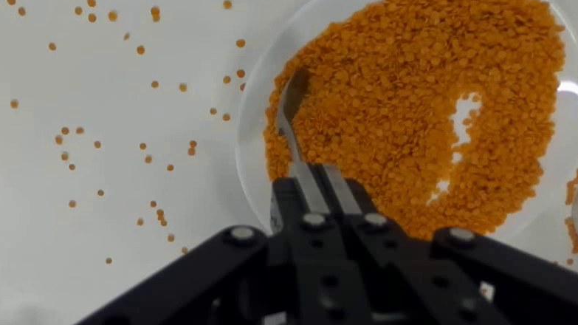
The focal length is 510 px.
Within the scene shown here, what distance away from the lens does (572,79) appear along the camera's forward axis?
28.4cm

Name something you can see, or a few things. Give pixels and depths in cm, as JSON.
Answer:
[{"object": "white plate", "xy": [572, 117], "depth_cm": 29.4}, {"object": "orange lentils", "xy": [400, 55], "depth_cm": 27.3}]

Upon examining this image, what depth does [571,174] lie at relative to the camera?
1.078 ft

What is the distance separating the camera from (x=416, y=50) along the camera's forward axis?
270mm

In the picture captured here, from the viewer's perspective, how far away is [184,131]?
28.6 cm

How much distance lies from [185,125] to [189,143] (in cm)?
1.2

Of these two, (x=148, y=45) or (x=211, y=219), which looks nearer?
(x=148, y=45)

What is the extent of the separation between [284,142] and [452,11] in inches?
4.24

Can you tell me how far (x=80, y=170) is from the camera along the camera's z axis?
28.9cm

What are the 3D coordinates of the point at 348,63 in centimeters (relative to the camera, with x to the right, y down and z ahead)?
(3.1, -5.2, 27.0)

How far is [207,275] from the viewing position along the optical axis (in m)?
0.10

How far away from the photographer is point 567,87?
287 mm

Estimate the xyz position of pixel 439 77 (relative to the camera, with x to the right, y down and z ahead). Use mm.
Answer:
(78, -45, 278)

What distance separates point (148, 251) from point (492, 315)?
26.0 cm

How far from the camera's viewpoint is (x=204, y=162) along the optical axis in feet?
0.97

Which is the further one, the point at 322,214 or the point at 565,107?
the point at 565,107

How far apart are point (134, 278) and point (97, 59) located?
0.487 ft

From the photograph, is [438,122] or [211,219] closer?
[438,122]
